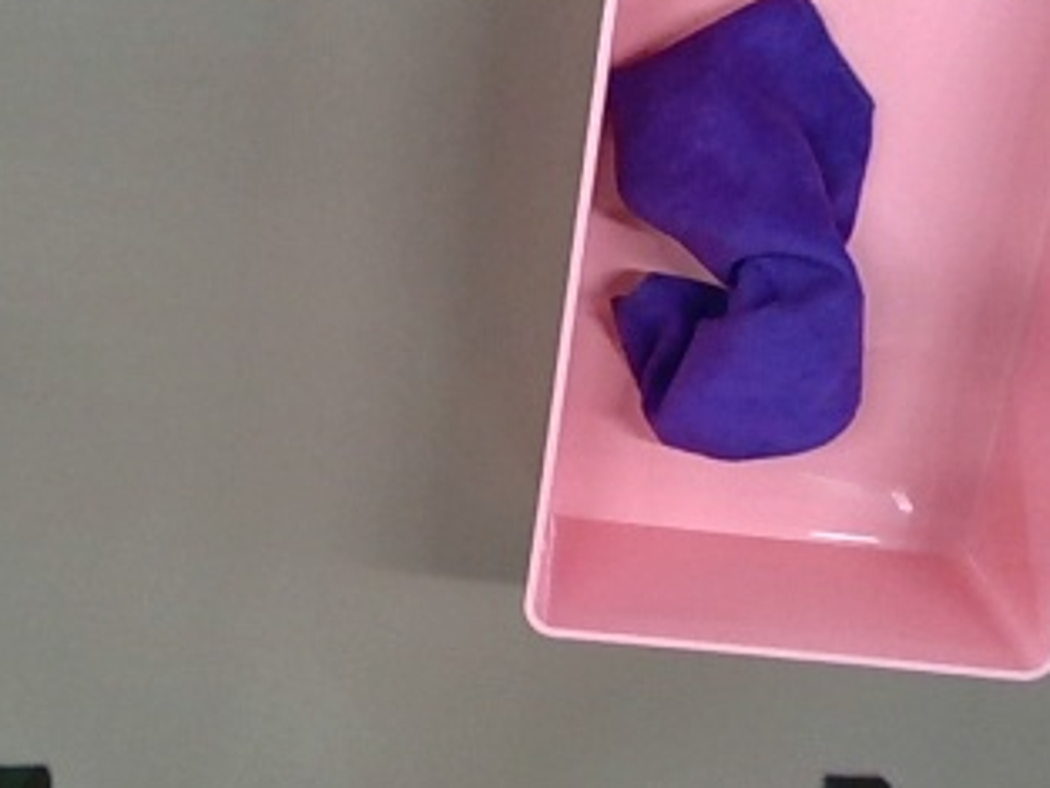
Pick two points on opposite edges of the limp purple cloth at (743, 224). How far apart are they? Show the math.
Actual span ≈ 19.7 cm
Edge pixels: (736, 13), (752, 462)
Span in the image = sqrt((752 - 736)^2 + (462 - 13)^2) = 449 px
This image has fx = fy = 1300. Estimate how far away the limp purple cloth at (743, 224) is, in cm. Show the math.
Depth = focal length * actual span / span in the image = 1300 * 19.7 / 449 = 57.0 cm
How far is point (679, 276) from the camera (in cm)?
60.9
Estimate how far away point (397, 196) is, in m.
0.61
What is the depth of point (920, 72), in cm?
59.3
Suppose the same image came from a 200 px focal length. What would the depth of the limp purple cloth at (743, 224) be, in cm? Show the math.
Depth = focal length * actual span / span in the image = 200 * 19.7 / 449 = 8.8 cm
